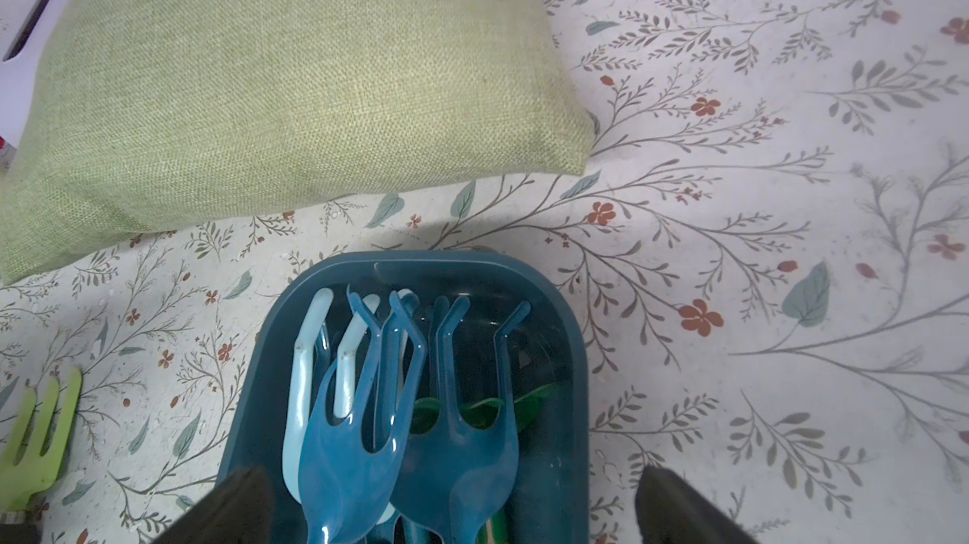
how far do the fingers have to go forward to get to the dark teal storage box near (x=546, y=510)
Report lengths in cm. Around 6.4 centimetres to go.
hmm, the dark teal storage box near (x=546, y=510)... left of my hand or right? Easy: right.
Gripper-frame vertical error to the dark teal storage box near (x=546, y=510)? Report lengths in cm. Move 10.1 centimetres down.
